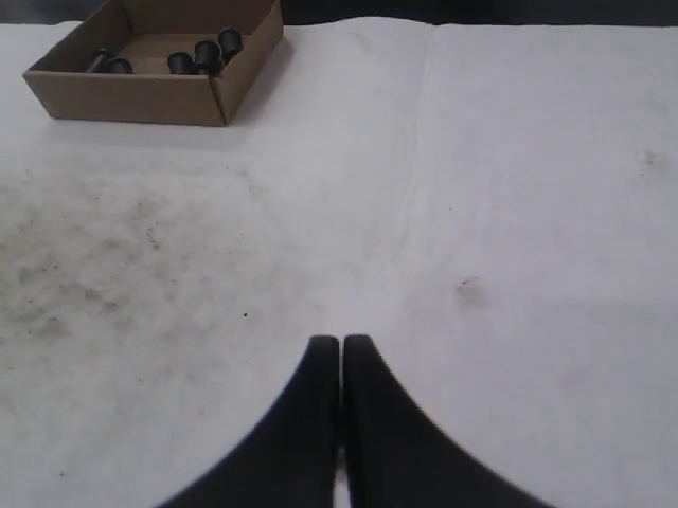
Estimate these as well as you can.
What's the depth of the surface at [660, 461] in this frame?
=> 0.194 m.
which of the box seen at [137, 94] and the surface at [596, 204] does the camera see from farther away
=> The box seen at [137, 94].
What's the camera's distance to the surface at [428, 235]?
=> 0.282 m.
